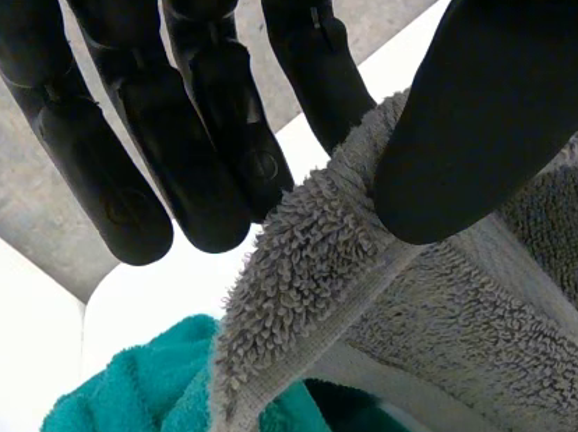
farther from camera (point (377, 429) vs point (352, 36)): point (352, 36)
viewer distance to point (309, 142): 55.4cm
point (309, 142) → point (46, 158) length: 27.4cm
